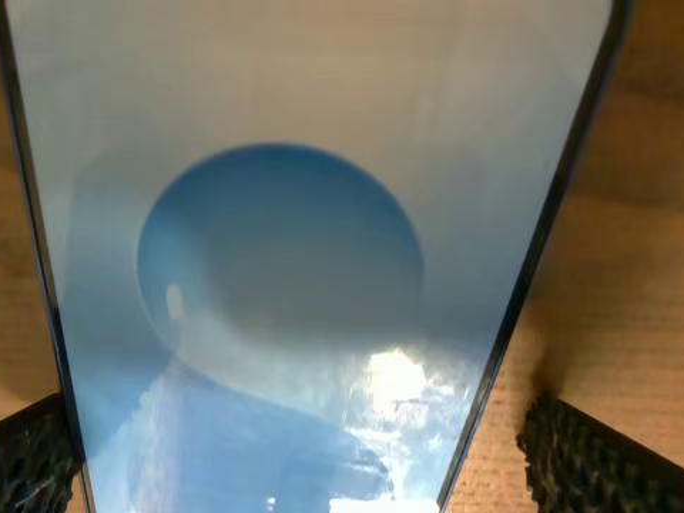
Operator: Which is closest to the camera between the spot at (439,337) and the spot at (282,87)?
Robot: the spot at (282,87)
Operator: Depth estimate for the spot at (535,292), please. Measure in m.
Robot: 0.085 meters
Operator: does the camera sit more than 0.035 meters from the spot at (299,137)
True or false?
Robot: true
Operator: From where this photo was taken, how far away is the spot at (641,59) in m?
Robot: 0.068 meters
